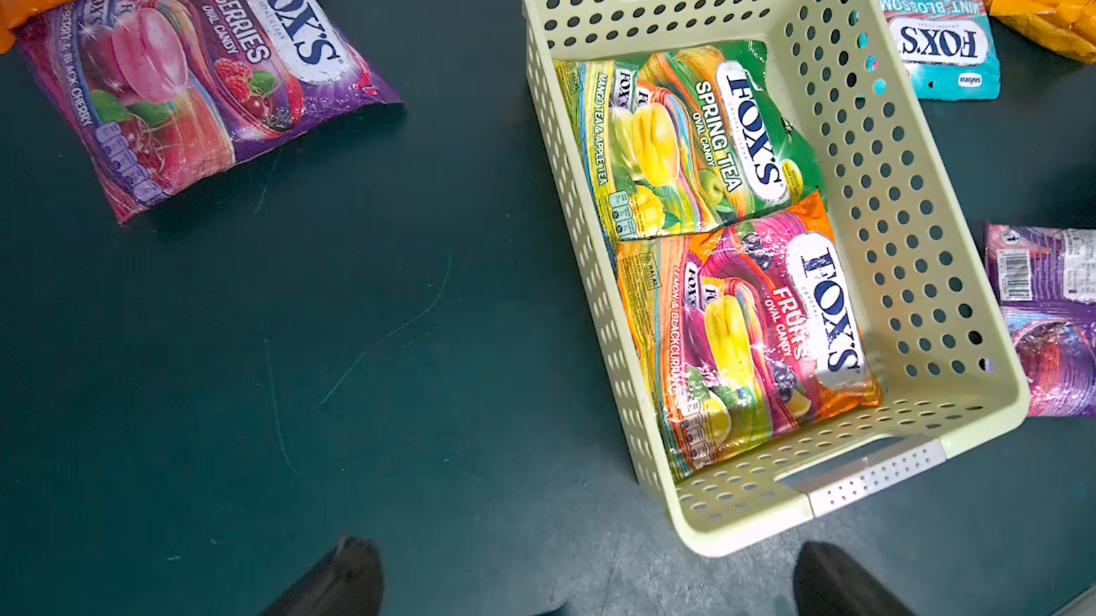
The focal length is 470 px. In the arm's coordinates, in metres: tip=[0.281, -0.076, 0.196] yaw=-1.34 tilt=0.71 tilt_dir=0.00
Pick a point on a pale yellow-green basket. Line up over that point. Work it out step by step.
Pale yellow-green basket: pixel (799, 1)
Spot straight below the gripper: (526, 467)
Offset right in the picture ~ 0.175 m
Offset up in the picture ~ 0.285 m
Picture right, in the arm's axes = (cos(yaw), sin(yaw)) = (cos(-1.34), sin(-1.34)) = (0.229, -0.973)
Picture up, in the arm's axes = (-sin(yaw), cos(yaw)) = (0.973, 0.229)
Move = offset right * picture right + offset up * picture up = 0.175 * (0.229, -0.973) + 0.285 * (0.973, 0.229) = (0.317, -0.105) m
Goal = tip + move = (0.281, -0.076) + (0.317, -0.105) = (0.598, -0.181) m
Distance to move = sqrt(0.317**2 + (-0.105)**2) = 0.334 m
Already lined up (within 0.02 m)? 0.334 >= 0.02, so no
